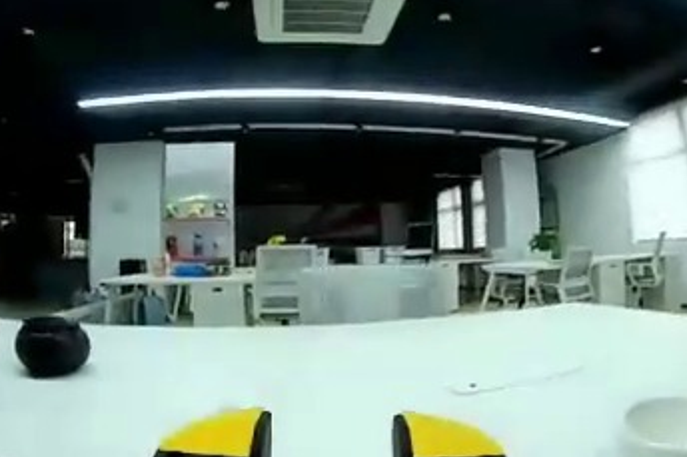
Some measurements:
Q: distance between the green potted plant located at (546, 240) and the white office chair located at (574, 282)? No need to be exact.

111 centimeters

